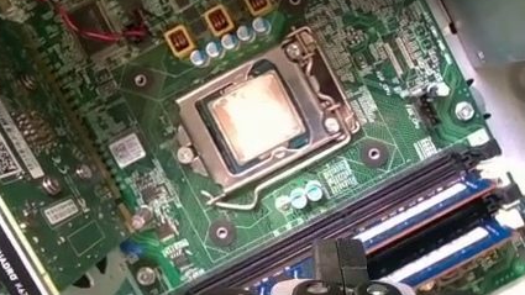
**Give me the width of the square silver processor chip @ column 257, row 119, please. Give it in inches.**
roughly 1.3 in

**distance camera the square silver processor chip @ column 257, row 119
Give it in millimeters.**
roughly 207 mm

